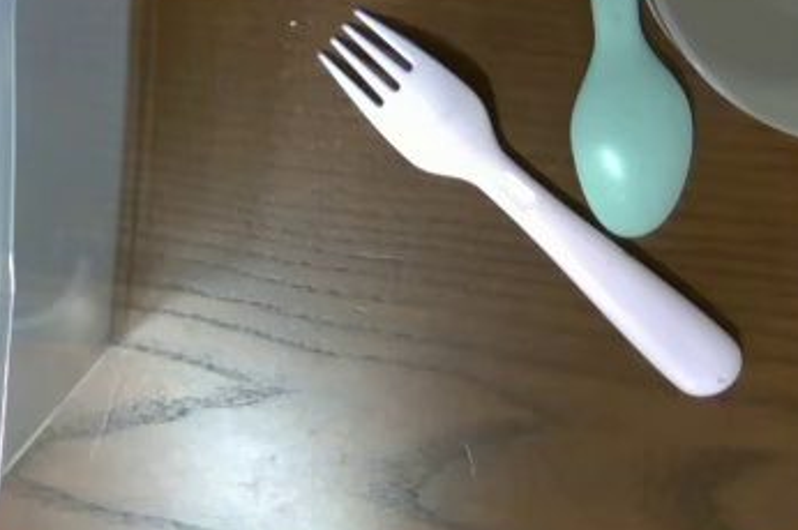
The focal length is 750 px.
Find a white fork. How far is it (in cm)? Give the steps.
Pixel: (427, 114)
Edge pixels: (368, 58), (725, 388)
Size in the image = √((725 - 368)² + (388 - 58)²) = 486 px
Real size ≈ 14.7 cm
Depth = focal length × real size / size in the image = 750 × 14.7 / 486 = 22.7 cm
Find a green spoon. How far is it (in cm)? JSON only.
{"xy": [633, 116], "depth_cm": 20.6}
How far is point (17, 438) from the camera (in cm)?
25.7
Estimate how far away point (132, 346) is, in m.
0.246
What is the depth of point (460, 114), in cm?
20.8
